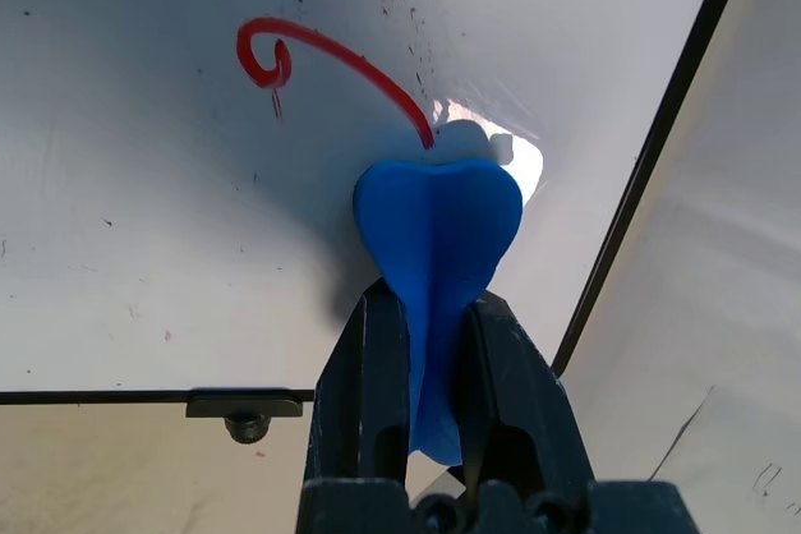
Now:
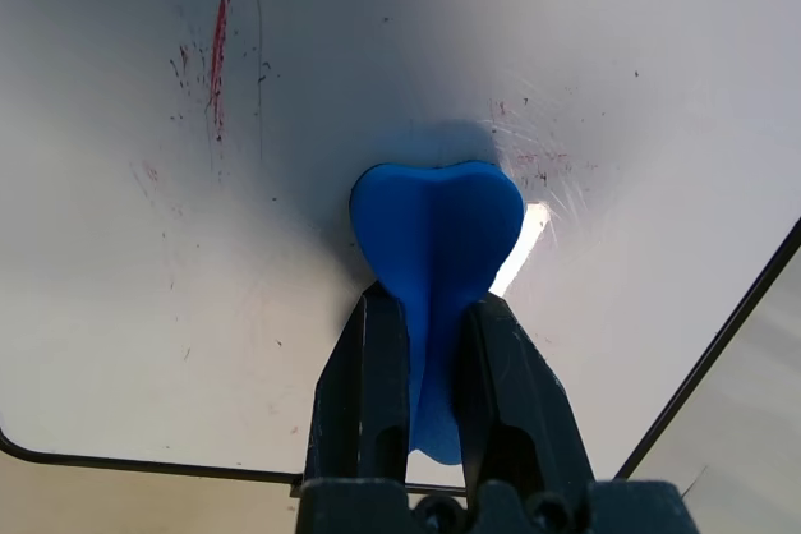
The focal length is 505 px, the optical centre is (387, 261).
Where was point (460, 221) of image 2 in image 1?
moved
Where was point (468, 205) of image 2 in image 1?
moved
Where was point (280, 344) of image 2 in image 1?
[124, 209]
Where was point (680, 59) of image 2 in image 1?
out of view
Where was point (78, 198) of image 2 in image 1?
out of view
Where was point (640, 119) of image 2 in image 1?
out of view
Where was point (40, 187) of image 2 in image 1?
out of view
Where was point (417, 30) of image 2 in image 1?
out of view
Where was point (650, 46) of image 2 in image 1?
out of view
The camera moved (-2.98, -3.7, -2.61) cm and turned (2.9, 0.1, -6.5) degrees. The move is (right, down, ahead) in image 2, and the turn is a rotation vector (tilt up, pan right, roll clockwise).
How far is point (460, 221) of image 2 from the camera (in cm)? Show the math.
Same point in image 1: it moved, so can't triangulate
Estimated depth ≈ 10.3 cm
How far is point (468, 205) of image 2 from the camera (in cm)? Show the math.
Same point in image 1: it moved, so can't triangulate
Estimated depth ≈ 10.1 cm
